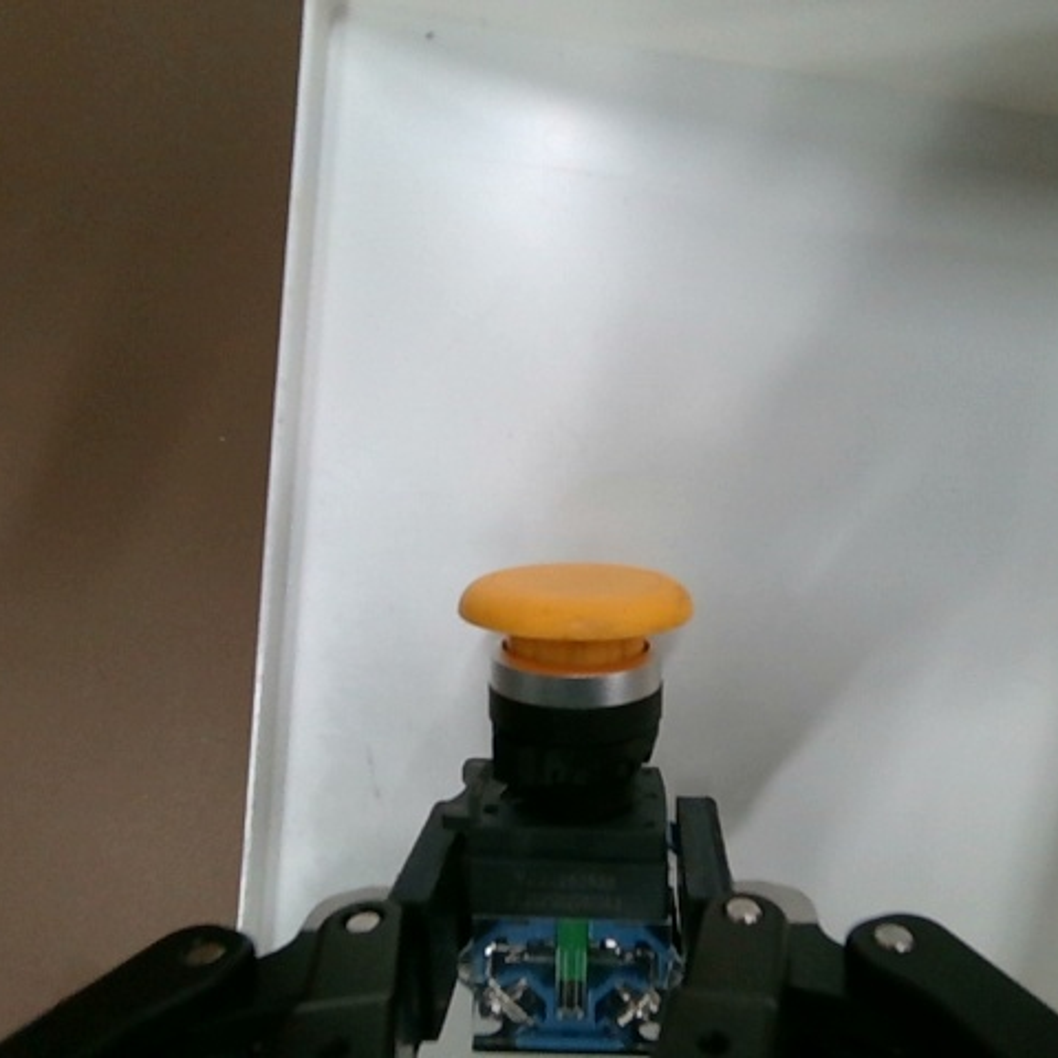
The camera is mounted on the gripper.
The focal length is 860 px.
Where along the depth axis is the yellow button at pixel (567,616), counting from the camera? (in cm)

13.6 centimeters

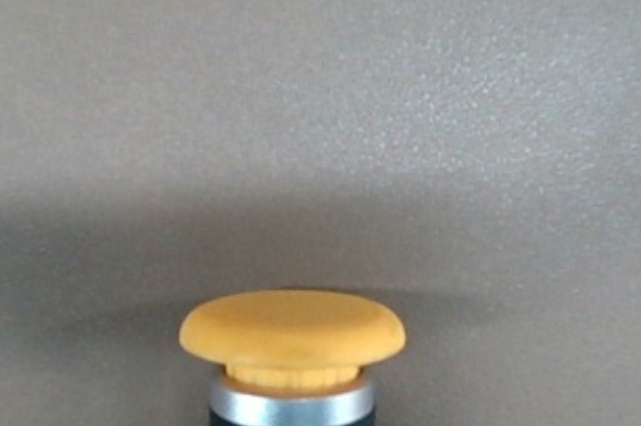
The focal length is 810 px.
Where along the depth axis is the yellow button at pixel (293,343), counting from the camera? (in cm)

13.5 centimeters

